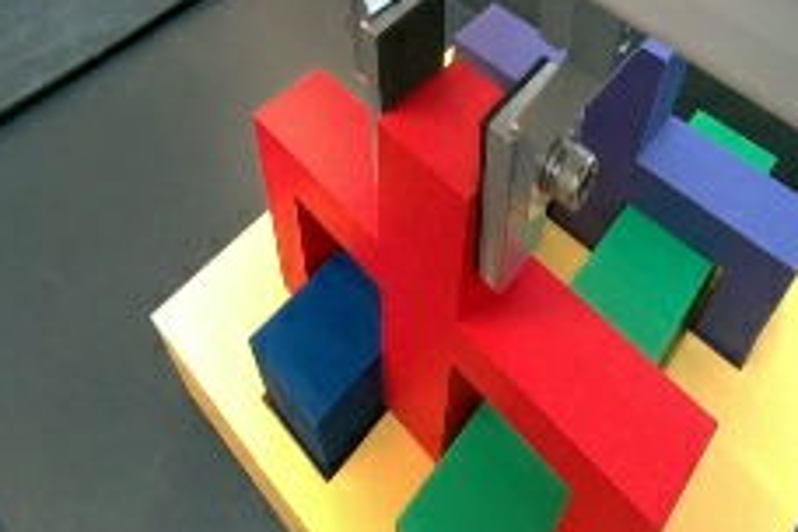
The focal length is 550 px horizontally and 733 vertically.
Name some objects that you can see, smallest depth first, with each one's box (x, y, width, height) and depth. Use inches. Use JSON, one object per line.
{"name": "blue block", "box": [252, 252, 133, 228], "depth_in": 7.4}
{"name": "green block", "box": [570, 206, 144, 158], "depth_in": 8.0}
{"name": "green block", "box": [690, 112, 87, 63], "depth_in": 9.6}
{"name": "purple block", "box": [455, 4, 109, 87], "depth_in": 9.6}

